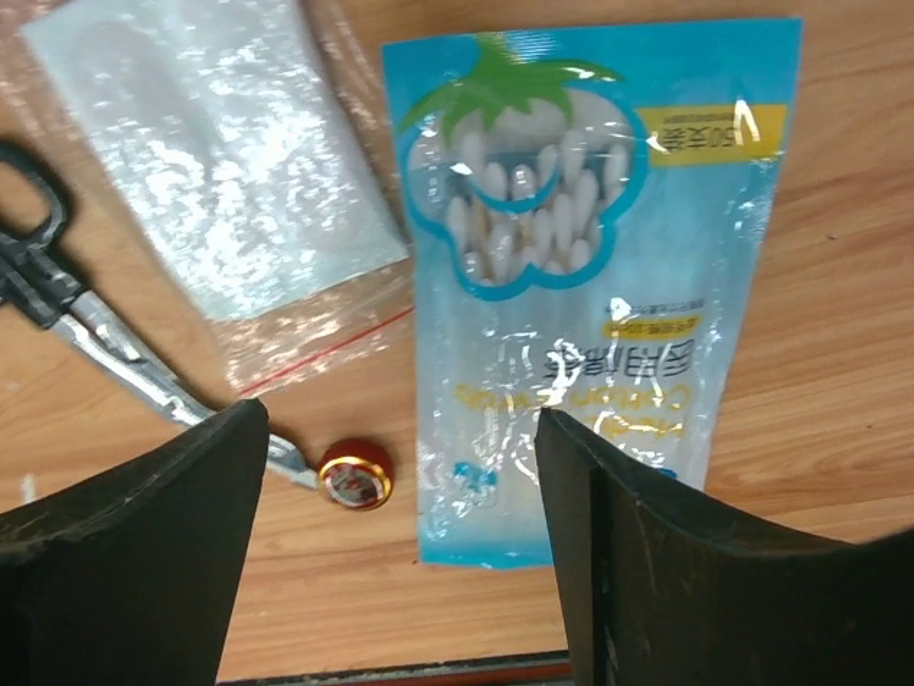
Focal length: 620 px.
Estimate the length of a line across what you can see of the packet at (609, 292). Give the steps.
True size ≈ 8.8 cm
Endpoints: (416, 306), (750, 282)
Size in the image = √((750 - 416)² + (306 - 282)²) = 335 px
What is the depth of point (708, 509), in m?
0.083
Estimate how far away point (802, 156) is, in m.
0.154
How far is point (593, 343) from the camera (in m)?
0.167
